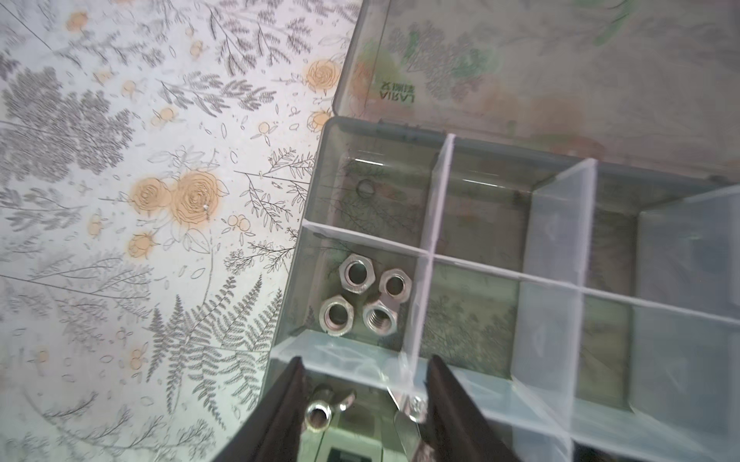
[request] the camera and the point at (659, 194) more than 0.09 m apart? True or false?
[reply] true
